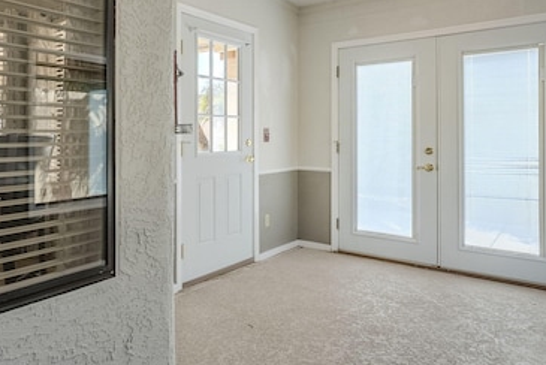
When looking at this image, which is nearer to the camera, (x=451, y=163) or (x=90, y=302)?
(x=90, y=302)

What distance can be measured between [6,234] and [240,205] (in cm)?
266

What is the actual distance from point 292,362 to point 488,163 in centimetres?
237

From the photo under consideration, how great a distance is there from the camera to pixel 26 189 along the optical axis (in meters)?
1.29

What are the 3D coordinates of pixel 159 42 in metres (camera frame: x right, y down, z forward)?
(-0.46, -0.57, 1.65)

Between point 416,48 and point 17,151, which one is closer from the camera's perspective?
point 17,151

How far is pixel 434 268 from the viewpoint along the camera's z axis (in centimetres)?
404

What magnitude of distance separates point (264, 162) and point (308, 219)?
871 millimetres

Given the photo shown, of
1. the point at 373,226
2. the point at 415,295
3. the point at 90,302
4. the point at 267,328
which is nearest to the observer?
the point at 90,302

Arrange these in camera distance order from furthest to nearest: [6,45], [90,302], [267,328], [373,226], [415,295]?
[373,226] > [415,295] > [267,328] > [90,302] > [6,45]

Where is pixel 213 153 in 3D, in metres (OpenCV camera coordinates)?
(-0.51, -0.25, 3.53)

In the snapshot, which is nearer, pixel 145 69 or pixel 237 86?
pixel 145 69

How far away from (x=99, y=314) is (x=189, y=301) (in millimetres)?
1652

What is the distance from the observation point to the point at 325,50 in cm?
433

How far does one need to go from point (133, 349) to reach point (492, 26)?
3535 millimetres

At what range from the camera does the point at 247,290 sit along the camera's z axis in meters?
3.38

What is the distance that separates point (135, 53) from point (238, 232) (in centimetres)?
251

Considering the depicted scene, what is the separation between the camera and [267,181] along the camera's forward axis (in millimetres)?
4195

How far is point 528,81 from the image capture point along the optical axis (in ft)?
11.6

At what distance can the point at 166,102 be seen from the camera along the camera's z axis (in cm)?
172

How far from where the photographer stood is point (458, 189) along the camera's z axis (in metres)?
3.85

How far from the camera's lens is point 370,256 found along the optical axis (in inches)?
171

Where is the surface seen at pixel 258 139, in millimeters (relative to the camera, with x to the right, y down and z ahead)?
(-155, -407, 3998)
